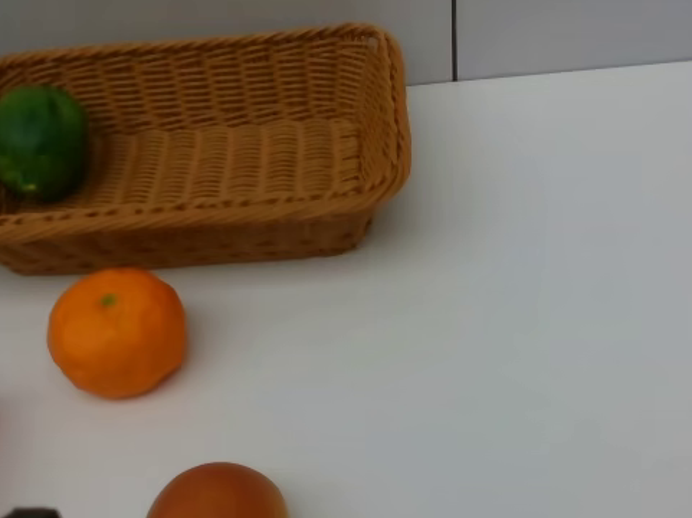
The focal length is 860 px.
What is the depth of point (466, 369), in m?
0.475
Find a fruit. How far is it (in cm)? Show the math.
Pixel: (117, 324)
Edges: (48, 333), (186, 333)
Apparent span = 186 − 48 = 138 px
Actual span ≈ 7.1 cm
Distance = focal length × actual span ÷ apparent span = 860 × 7.1 ÷ 138 = 44.2 cm
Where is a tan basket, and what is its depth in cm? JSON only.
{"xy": [248, 147], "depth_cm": 61.2}
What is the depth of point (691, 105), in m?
0.618
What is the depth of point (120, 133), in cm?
63.2
